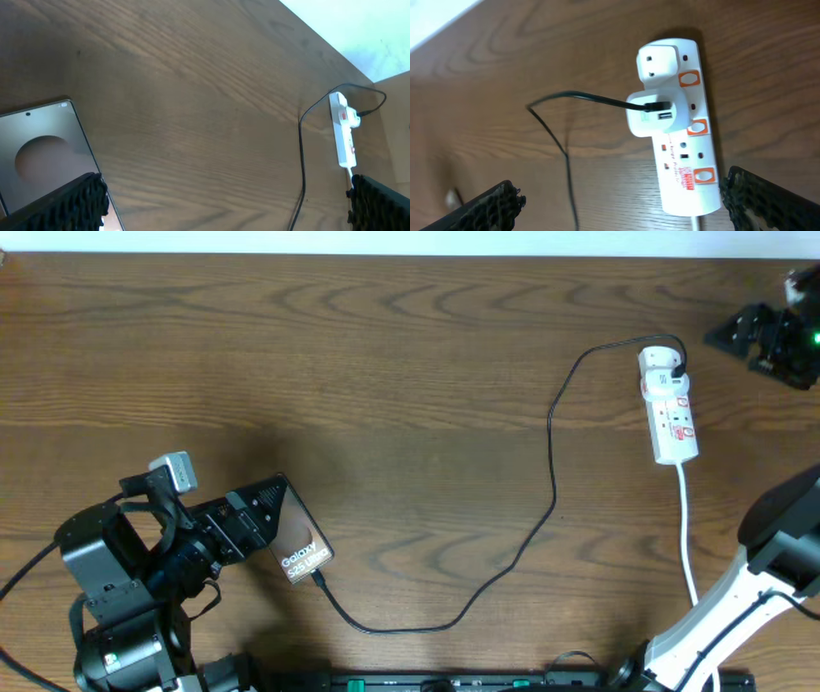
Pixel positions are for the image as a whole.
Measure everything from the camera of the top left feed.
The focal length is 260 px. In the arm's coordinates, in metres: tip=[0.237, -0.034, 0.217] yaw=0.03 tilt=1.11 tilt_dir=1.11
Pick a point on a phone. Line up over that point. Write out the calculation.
Phone: pixel (35, 153)
Where the gripper would land: (69, 207)
Gap right in the image ≈ -0.041 m
Gap up in the image ≈ 0.044 m
Image right, in the arm's axes = (cos(yaw), sin(yaw)) = (cos(0.03), sin(0.03)) = (1.000, 0.030)
Image up, in the arm's axes = (-sin(yaw), cos(yaw)) = (-0.030, 1.000)
Move = gap right × image right + gap up × image up = -0.041 × (1.000, 0.030) + 0.044 × (-0.030, 1.000) = (-0.042, 0.043) m
New position = tip + move = (0.237, -0.034) + (-0.042, 0.043) = (0.195, 0.009) m
Length of the move = √((-0.042)² + 0.043²) = 0.060 m
Lined up to begin with (within 0.02 m)? 0.060 ≥ 0.02, so no
